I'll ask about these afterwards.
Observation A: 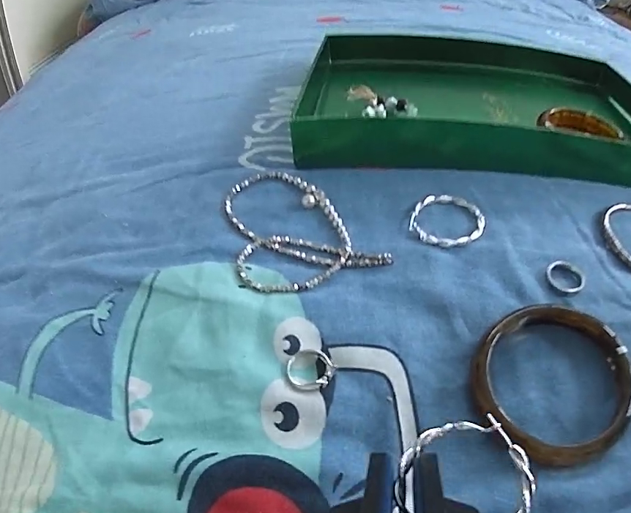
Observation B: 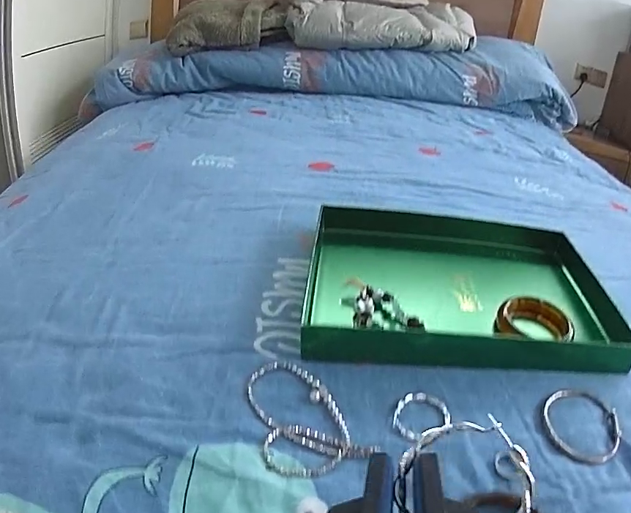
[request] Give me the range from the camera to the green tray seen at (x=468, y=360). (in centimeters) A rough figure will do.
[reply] 33
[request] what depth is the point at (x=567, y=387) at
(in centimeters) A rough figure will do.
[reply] 32
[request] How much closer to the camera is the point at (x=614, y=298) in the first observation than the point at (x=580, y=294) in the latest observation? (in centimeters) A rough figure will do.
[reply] 24
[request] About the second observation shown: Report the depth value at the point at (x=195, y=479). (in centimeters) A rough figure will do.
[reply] 26
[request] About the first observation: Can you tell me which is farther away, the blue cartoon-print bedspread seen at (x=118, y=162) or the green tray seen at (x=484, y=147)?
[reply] blue cartoon-print bedspread
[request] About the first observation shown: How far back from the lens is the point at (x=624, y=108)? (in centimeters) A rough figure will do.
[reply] 35
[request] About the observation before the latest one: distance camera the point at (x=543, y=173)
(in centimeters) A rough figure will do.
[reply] 26
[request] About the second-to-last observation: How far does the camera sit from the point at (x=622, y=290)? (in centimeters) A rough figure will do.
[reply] 19
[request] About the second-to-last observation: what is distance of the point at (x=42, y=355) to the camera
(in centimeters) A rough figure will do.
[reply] 21
